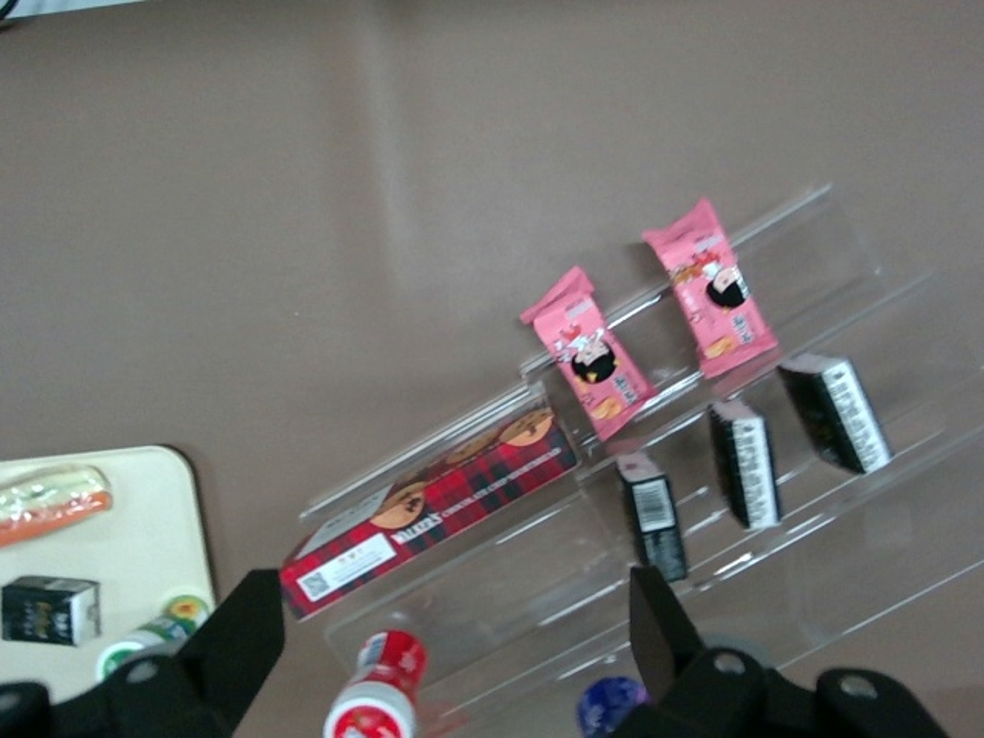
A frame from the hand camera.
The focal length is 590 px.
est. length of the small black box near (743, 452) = 3.2 in
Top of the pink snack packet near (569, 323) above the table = 2.7 in
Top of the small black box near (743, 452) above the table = 5.7 in
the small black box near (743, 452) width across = 1.4 in
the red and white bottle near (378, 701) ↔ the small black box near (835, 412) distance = 13.3 in
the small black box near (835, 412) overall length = 3.2 in
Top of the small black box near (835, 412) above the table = 5.8 in
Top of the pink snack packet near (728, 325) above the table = 2.7 in
